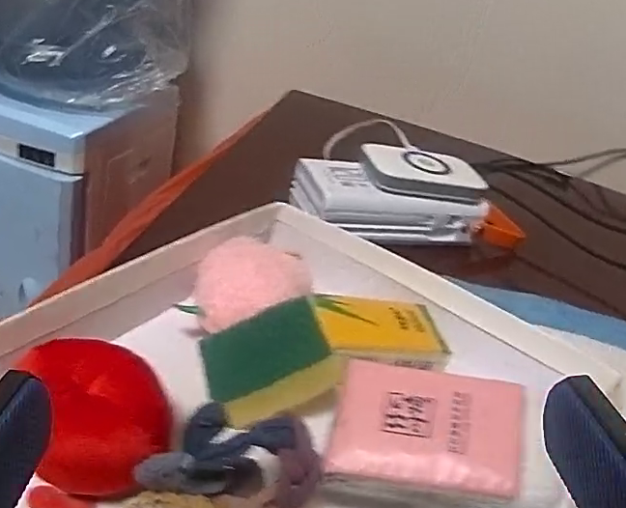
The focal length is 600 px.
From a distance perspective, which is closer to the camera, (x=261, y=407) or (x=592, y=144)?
(x=261, y=407)

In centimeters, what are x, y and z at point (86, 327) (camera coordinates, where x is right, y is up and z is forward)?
(-11.2, -3.8, 27.9)

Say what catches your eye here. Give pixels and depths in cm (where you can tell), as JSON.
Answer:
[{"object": "green-yellow sponge", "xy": [270, 370], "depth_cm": 25.8}, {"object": "knotted grey-purple rope", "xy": [245, 463]}, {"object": "red ball", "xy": [101, 418], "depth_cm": 20.0}, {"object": "pink pompom", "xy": [251, 277], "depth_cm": 30.5}, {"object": "yellow tissue pack", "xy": [382, 331], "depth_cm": 31.0}, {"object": "pink tissue pack", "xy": [431, 437], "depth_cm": 20.3}]

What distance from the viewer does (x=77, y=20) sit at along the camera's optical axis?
59.6 centimetres

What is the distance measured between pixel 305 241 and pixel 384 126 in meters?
0.39

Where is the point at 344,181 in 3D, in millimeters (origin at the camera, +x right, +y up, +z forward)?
(24, 54, 443)

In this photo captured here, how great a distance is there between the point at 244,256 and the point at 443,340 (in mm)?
118

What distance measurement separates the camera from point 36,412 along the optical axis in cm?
10.0

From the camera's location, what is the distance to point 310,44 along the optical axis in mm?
778

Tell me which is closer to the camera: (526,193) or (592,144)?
(526,193)

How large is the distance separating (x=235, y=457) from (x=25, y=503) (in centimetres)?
9.2

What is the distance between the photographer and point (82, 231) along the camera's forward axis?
689 mm

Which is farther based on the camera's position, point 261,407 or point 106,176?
point 106,176

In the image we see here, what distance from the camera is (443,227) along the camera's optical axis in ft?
1.52

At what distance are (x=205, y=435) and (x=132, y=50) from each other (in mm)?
557

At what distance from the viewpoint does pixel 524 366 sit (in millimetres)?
332

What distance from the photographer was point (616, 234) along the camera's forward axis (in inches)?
23.89

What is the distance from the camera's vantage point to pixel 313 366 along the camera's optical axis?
256 millimetres
